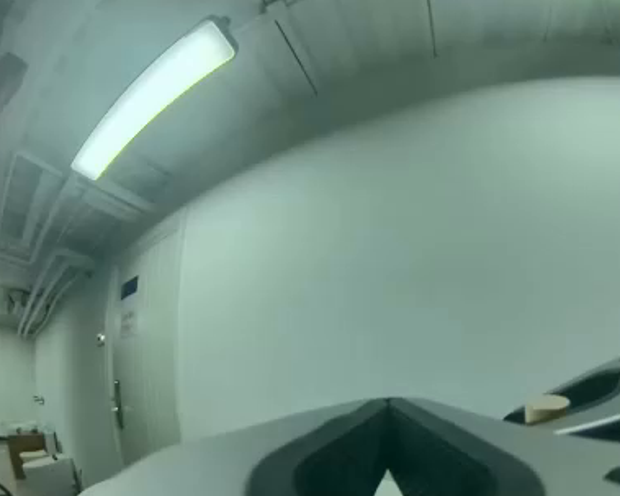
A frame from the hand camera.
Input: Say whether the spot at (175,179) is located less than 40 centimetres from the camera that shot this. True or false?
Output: False.
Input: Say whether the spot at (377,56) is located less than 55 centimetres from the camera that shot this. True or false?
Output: False.
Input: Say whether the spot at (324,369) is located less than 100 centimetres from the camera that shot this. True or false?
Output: True.
